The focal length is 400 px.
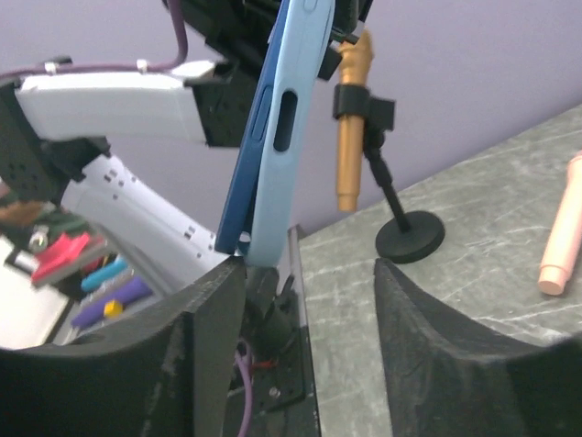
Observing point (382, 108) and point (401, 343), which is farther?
point (382, 108)

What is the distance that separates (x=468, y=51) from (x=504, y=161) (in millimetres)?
199

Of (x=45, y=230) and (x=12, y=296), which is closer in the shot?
(x=45, y=230)

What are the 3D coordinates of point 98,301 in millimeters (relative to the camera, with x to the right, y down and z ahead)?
(-426, 185, 921)

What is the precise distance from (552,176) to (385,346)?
576 mm

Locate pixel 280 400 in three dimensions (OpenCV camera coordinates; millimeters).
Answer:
(-12, 220, 482)

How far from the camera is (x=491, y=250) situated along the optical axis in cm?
50.8

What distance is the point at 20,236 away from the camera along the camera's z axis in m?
1.305

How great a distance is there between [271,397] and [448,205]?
1.289ft

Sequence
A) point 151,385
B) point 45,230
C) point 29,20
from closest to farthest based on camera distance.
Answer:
point 151,385 → point 29,20 → point 45,230

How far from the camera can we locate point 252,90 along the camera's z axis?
0.300 metres

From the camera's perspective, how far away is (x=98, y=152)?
1.463 feet

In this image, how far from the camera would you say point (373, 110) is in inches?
19.96

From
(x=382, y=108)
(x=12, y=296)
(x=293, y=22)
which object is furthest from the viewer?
(x=12, y=296)

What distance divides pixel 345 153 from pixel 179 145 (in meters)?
0.351

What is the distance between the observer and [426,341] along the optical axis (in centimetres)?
7.3

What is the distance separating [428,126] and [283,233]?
26.23 inches

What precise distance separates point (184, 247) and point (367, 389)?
261 millimetres

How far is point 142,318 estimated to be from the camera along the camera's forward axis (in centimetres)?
9.1

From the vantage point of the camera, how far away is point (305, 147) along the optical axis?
0.733 metres

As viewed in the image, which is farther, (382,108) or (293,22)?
(382,108)

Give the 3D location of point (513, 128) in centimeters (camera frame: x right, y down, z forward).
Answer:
(43.0, -17.3, 73.0)

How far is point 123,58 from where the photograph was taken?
64.6 centimetres
